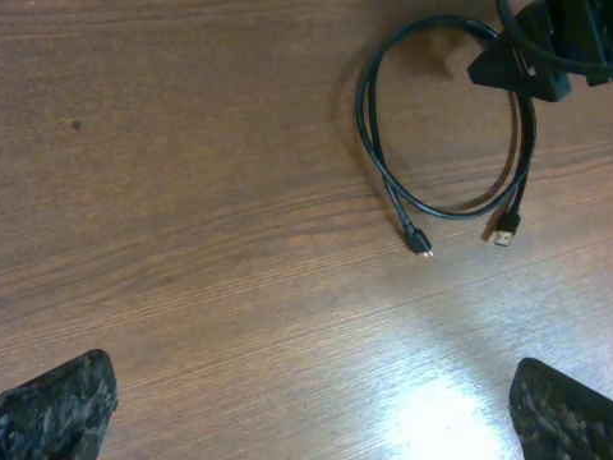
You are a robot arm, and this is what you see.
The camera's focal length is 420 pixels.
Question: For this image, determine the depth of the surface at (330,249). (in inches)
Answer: about 12 inches

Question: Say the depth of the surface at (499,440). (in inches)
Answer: about 14 inches

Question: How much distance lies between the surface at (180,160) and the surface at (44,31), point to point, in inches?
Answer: about 4 inches

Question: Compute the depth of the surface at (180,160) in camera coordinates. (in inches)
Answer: about 11 inches

